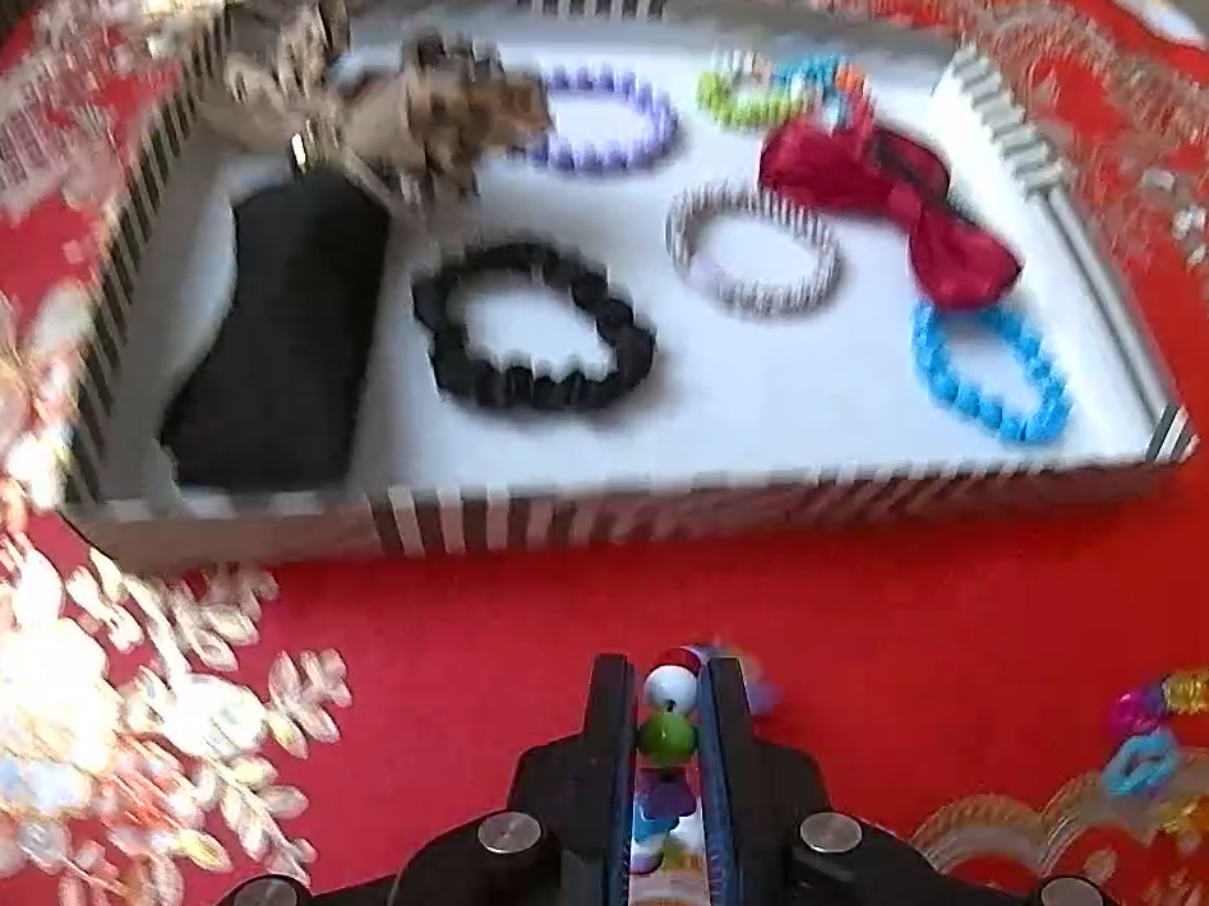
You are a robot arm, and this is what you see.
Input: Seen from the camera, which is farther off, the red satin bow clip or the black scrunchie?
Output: The red satin bow clip.
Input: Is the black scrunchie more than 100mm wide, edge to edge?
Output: No.
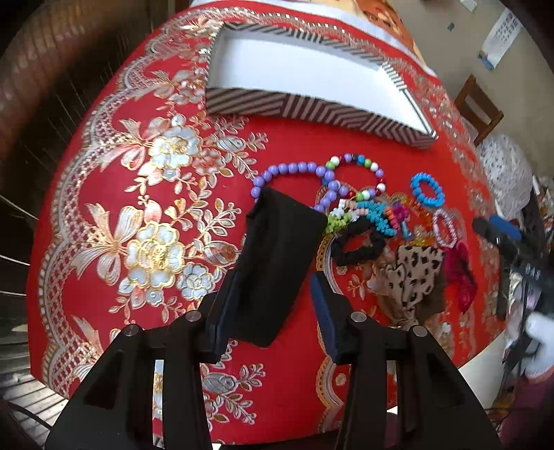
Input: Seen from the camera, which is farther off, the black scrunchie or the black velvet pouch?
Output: The black scrunchie.
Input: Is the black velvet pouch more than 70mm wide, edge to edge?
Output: No.
